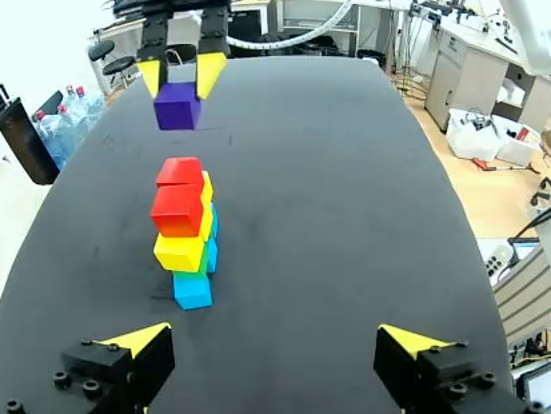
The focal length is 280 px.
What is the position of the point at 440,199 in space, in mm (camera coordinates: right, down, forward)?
(232, -14, 346)

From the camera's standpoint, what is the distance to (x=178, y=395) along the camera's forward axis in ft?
0.666

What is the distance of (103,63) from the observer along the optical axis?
82.58 inches

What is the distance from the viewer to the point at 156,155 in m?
0.431

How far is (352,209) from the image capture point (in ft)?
1.116

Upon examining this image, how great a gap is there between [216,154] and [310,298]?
26.3cm

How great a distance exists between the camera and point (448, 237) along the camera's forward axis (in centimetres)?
30.6

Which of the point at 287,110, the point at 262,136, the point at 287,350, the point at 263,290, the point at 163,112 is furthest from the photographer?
the point at 287,110

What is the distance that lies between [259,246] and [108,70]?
2.483m

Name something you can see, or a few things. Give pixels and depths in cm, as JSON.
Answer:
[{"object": "purple cube", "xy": [178, 104], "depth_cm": 19.5}]

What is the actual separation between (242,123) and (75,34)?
282.2 cm

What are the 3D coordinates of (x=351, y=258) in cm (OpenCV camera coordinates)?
(8.3, 5.5, 29.5)

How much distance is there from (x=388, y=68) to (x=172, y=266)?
2.806 meters

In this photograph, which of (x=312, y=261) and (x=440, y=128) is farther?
(x=440, y=128)

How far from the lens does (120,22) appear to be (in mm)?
2078

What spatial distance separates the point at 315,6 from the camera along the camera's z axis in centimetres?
223.6

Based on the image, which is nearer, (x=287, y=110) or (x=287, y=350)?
(x=287, y=350)

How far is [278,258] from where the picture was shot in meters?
0.299
